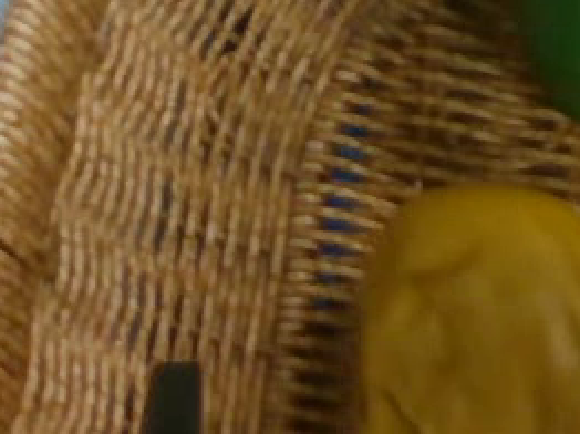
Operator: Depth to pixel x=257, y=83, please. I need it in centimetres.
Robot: 28.9 centimetres
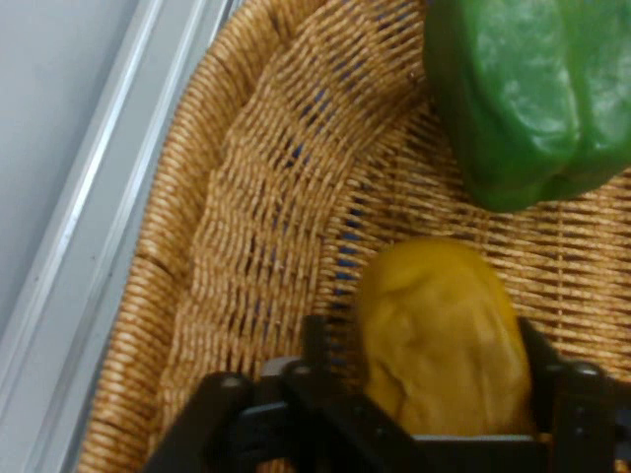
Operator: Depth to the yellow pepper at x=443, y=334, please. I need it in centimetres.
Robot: 15.9 centimetres
